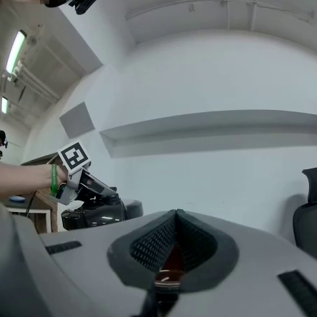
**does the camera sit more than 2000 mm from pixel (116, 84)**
Nope

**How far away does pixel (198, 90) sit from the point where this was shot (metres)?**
About 0.505 m

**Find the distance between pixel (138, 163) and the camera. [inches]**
About 28.0 in

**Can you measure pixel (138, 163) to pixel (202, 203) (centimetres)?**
About 45.8 cm

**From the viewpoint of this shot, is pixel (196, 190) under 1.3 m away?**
Yep

